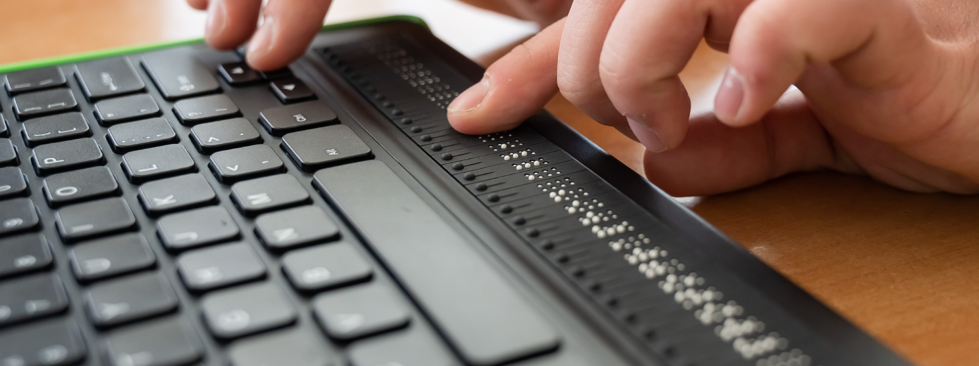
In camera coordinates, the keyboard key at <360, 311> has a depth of 16.4 centimeters.
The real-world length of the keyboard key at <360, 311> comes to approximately 1.5 centimeters.
